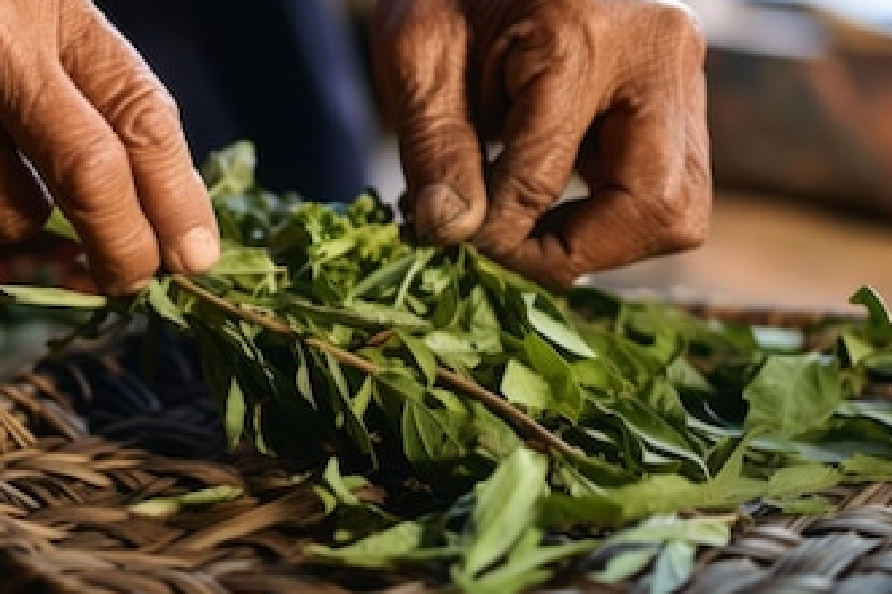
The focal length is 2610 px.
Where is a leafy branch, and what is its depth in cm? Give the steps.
Pixel: (374, 366)
Edge pixels: (175, 280), (578, 452)
Span in the image = sqrt((578 - 175)^2 + (452 - 280)^2) = 438 px
True span: about 10.6 cm
Distance from the camera = focal length * true span / span in the image = 2610 * 10.6 / 438 = 63.2 cm
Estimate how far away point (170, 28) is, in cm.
92.1
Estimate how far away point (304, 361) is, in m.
0.647
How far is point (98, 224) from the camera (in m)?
0.633
